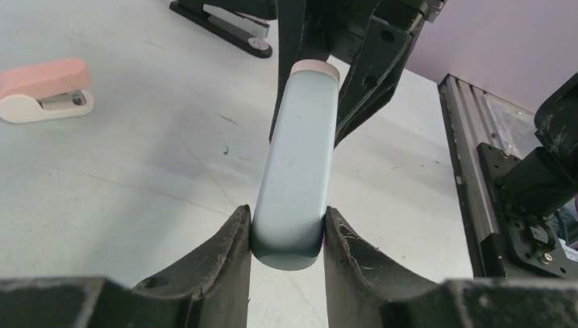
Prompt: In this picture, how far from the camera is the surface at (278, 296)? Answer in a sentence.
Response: The surface at (278, 296) appears at a camera distance of 23.6 centimeters.

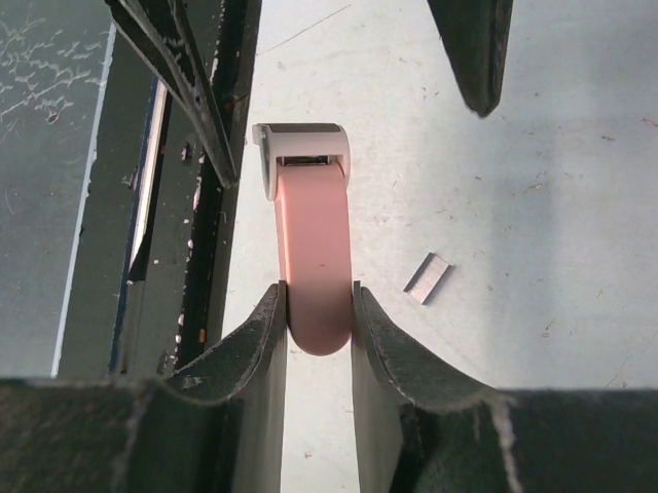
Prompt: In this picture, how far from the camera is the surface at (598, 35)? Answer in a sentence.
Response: The surface at (598, 35) appears at a camera distance of 22.6 centimeters.

